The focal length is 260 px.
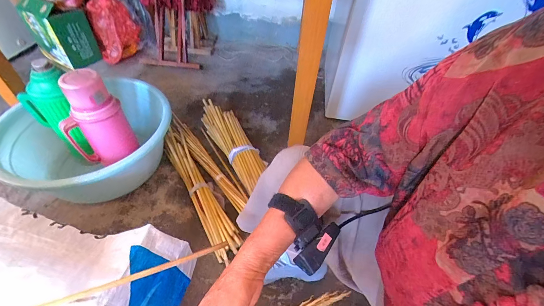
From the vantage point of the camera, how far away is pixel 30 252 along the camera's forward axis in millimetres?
429

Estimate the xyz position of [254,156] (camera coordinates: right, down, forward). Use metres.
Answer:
(-0.059, 0.013, 0.880)

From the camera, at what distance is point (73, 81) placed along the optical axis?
61.3 centimetres

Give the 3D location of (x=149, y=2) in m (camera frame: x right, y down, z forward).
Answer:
(-0.588, -0.718, 1.237)

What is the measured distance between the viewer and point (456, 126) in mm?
223

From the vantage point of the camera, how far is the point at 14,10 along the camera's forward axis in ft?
3.68

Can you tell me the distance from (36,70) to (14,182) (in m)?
0.29

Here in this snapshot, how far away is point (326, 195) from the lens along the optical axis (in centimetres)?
33.2

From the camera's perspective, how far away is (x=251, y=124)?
1.06m

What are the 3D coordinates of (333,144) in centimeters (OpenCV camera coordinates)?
(8.2, -1.2, 34.4)

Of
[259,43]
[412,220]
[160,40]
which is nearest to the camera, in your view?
[412,220]

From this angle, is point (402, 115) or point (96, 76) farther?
point (96, 76)

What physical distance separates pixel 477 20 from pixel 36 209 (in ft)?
4.51

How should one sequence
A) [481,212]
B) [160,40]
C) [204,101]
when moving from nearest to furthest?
[481,212] → [204,101] → [160,40]

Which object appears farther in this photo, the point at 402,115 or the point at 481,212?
the point at 402,115

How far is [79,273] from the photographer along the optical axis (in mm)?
417

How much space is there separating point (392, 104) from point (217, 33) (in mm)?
1456

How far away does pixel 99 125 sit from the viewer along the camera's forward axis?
26.42 inches

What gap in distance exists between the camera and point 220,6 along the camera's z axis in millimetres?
1323

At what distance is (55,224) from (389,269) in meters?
0.58

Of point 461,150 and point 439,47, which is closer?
point 461,150

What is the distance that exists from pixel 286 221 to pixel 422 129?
0.581 ft

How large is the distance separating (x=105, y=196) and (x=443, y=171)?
89.1 centimetres
